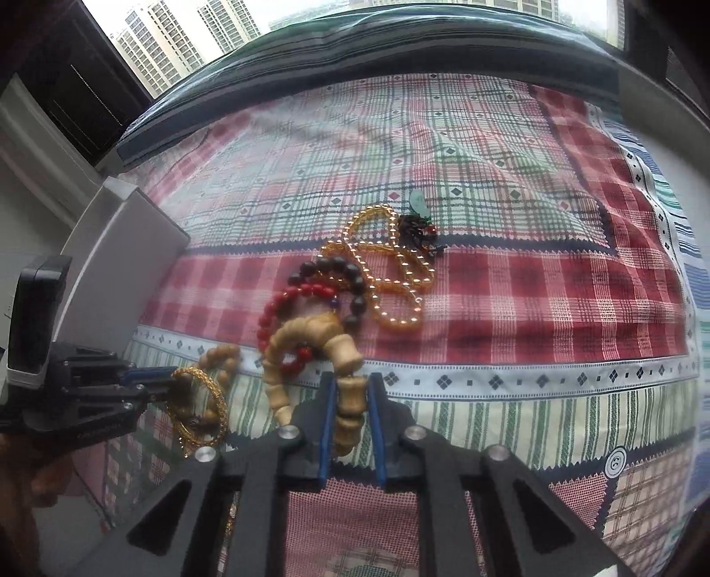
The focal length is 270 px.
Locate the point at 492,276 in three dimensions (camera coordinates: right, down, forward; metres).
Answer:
(0.097, -0.021, 0.167)

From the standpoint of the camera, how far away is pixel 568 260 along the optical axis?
0.499 ft

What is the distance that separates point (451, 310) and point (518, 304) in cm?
4.8

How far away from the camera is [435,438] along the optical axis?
70mm

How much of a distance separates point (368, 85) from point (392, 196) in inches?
9.61

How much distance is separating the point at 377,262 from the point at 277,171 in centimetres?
18.0

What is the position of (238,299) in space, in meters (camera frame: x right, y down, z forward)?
(-0.094, -0.006, 0.217)

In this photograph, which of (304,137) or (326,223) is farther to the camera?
(304,137)

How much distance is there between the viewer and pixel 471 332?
15.6 cm

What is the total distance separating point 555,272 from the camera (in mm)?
153

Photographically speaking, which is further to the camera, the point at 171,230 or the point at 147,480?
the point at 171,230

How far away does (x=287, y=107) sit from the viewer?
1.086 feet

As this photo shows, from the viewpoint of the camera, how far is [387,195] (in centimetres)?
21.4

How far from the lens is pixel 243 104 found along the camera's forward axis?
15.10 inches

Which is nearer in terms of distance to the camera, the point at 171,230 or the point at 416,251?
the point at 416,251

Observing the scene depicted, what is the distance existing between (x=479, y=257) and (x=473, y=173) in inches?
3.41

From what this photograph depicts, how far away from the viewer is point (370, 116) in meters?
0.277

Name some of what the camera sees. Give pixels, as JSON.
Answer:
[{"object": "chunky wooden bracelet", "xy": [311, 337]}]
